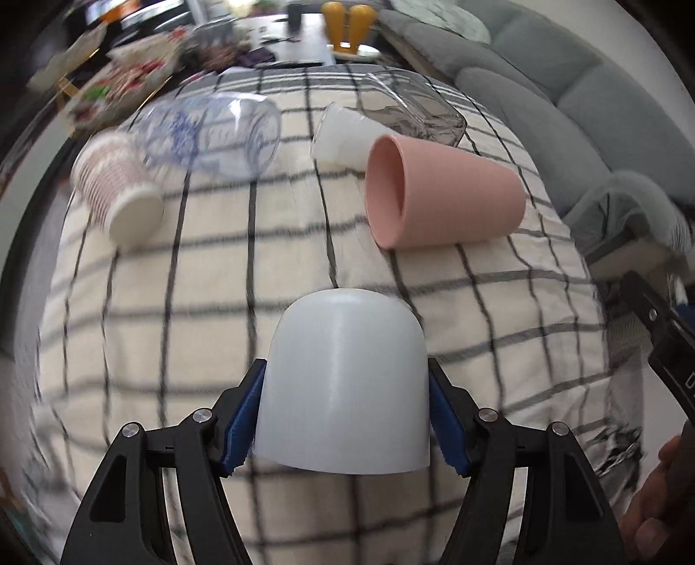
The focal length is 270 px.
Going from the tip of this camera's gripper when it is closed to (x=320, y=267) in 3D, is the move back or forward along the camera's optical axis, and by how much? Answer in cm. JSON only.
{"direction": "forward", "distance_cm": 4.3}

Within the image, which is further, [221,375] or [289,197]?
[289,197]

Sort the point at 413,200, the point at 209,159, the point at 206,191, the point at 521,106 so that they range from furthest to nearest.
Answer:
the point at 521,106 > the point at 206,191 > the point at 209,159 > the point at 413,200

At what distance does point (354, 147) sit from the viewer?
0.580 ft

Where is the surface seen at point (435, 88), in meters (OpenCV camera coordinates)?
(0.135, -0.303, 0.288)

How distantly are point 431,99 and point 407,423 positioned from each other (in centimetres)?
24.6

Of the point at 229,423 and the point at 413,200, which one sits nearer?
the point at 229,423

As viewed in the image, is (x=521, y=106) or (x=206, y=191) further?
(x=521, y=106)

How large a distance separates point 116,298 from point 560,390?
36.2 centimetres

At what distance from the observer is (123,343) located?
13.7 cm

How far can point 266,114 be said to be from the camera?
149 millimetres

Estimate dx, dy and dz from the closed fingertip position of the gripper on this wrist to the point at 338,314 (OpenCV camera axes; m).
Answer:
(-0.002, -0.029, -0.046)

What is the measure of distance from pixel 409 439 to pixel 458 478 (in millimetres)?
110

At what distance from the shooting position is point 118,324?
14.0cm

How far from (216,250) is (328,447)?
0.154 meters

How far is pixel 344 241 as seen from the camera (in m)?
0.181

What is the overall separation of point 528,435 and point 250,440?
94 mm

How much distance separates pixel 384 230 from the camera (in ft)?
0.586

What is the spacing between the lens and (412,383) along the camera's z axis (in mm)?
82

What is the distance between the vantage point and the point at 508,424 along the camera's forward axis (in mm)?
65

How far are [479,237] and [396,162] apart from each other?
0.078m

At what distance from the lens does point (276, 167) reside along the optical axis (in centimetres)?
19.9

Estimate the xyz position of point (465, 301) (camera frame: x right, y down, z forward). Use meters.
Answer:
(0.086, 0.004, 0.177)

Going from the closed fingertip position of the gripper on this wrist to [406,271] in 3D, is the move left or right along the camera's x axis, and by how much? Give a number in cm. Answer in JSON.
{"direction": "right", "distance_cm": 4.3}

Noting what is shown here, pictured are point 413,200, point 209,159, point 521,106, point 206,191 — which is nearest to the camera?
point 413,200

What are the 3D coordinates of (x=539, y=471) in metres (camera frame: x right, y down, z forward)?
(0.063, 0.057, 0.054)

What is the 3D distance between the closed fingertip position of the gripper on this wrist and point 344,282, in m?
0.059
